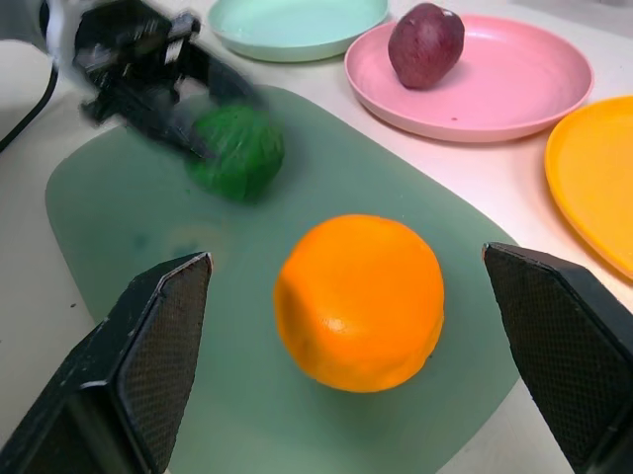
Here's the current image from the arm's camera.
What is the depth value of pixel <528, 94>? 12.6 inches.
So how far away from us is pixel <80, 151> in this picture? 12.1 inches.
Is pixel <447, 122> or is pixel <569, 323> the farther one from the camera? Pixel <447, 122>.
Of pixel <550, 346> and pixel <257, 145>, is the latter farther from the camera? Yes.
